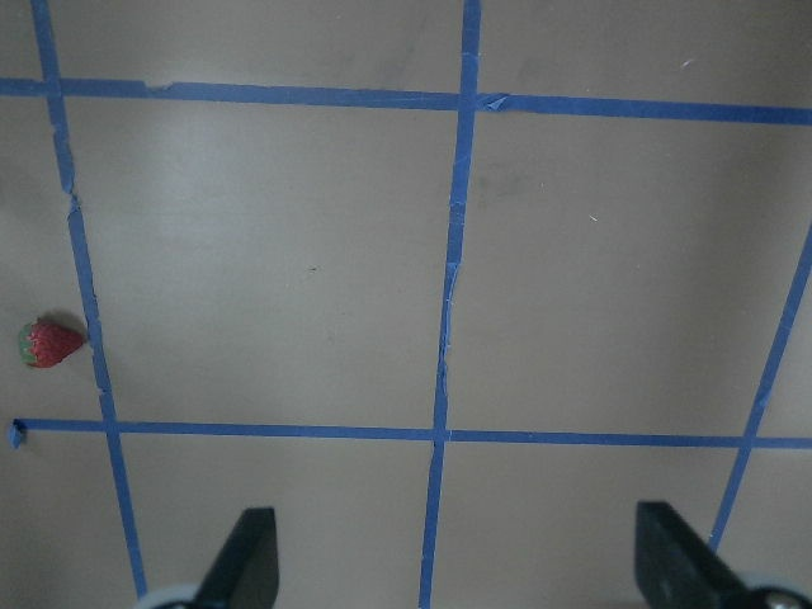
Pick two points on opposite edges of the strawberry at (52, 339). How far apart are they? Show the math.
True size: about 2.8 cm
Edges: (52, 322), (52, 366)
Apparent size = 366 - 322 = 44 px
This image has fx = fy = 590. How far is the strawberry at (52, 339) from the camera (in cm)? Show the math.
Depth = focal length * true size / apparent size = 590 * 2.8 / 44 = 37.5 cm
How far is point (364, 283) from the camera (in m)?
0.391
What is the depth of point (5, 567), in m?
0.486
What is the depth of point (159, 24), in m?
0.329
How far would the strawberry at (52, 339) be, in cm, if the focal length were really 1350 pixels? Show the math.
Depth = focal length * true size / apparent size = 1350 * 2.8 / 44 = 85.9 cm
